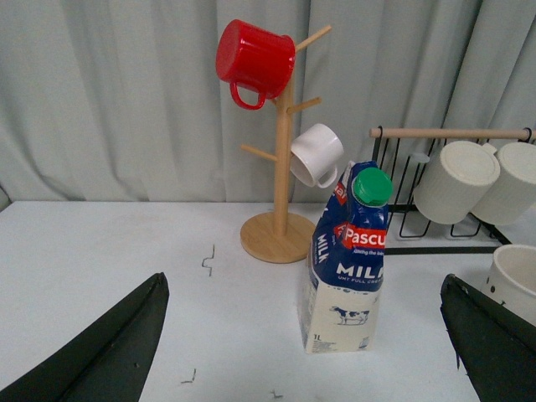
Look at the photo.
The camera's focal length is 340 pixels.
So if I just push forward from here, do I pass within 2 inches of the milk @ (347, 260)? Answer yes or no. No
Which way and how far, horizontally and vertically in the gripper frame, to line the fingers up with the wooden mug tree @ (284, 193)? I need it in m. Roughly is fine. To line the gripper up with the wooden mug tree @ (284, 193) in its own frame, it should move 0.02 meters right and 0.16 meters down.
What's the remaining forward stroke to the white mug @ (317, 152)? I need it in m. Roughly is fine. The approach depth from the fingertips to the white mug @ (317, 152) is about 0.36 meters.
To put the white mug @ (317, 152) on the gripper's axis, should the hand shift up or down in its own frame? For pointing at the white mug @ (317, 152), the required vertical shift in the gripper frame is down.
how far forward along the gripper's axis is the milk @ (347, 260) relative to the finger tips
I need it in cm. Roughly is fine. The axial distance from the jaws to the milk @ (347, 260) is 14 centimeters.
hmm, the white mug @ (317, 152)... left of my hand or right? To reach the white mug @ (317, 152), the hand has to go right.
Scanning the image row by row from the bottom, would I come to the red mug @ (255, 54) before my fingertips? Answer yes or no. No.
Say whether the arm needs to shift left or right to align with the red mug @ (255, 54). With the gripper as reference, the red mug @ (255, 54) sits to the left.
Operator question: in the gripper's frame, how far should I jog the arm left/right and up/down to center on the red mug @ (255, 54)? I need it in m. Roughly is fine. To line the gripper up with the red mug @ (255, 54) in its own frame, it should move 0.02 meters left and 0.03 meters up.
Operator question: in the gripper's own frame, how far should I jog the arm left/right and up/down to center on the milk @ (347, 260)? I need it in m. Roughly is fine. In the gripper's frame, pointing the fingers straight at the milk @ (347, 260) calls for a shift of 0.06 meters right and 0.11 meters down.
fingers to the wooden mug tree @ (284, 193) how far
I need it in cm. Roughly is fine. The distance separating the wooden mug tree @ (284, 193) from the fingertips is 39 centimeters.
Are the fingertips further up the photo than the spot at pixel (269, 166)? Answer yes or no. No.
